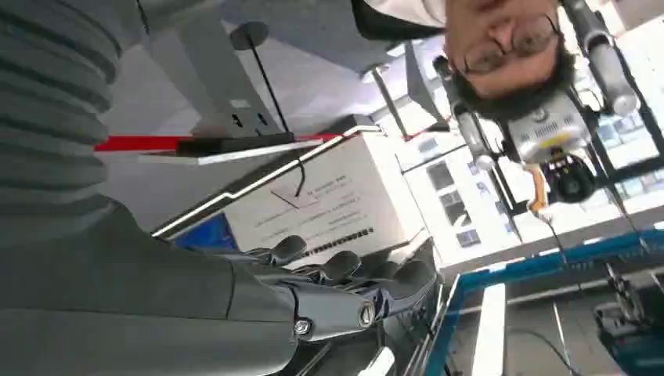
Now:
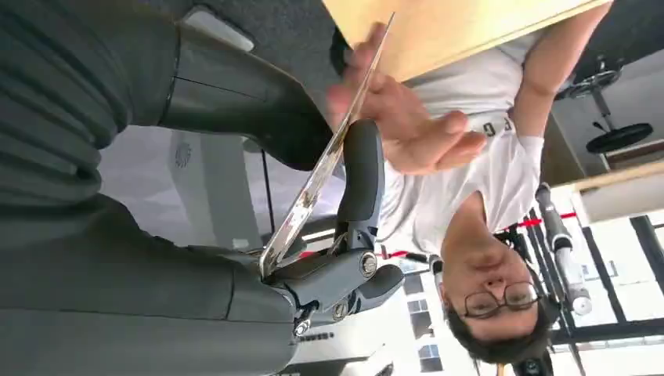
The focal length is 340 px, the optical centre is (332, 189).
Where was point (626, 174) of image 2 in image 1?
out of view
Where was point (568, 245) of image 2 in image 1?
[605, 41]
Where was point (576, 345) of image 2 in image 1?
[616, 188]
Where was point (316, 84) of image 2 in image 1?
out of view
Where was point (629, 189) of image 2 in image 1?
out of view
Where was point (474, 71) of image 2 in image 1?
out of view
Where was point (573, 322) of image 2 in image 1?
[612, 164]
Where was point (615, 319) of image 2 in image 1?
[654, 151]
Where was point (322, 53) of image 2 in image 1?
out of view
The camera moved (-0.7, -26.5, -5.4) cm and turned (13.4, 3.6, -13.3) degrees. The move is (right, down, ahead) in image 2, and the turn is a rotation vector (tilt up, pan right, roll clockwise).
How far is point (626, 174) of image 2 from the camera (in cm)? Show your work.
In image 1: out of view, so can't triangulate
Estimated depth: about 209.7 cm
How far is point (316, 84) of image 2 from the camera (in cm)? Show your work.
In image 1: out of view, so can't triangulate
Estimated depth: about 183.4 cm
